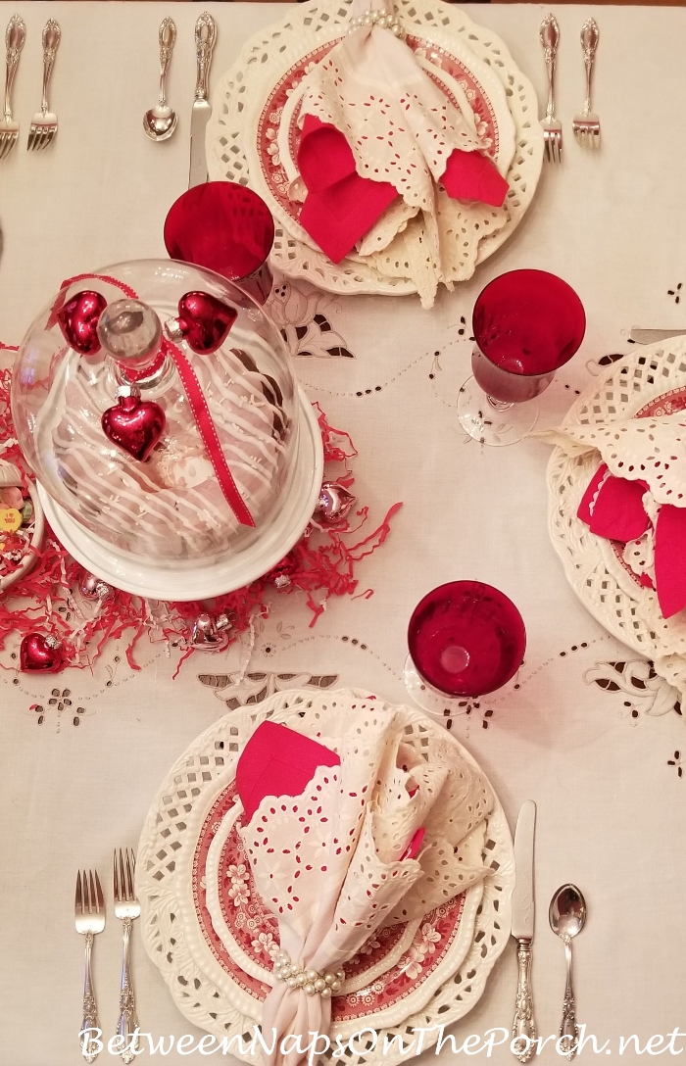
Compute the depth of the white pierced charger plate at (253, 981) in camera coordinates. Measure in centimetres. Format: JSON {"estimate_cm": 109.5}
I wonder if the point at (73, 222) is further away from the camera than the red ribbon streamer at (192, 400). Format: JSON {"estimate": true}
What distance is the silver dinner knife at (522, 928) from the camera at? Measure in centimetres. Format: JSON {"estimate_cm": 110.9}
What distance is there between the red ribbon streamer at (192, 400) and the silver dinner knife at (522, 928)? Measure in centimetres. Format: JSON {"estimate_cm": 50.3}
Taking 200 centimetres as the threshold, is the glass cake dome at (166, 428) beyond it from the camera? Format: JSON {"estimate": false}
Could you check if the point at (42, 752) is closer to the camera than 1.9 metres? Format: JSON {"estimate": true}
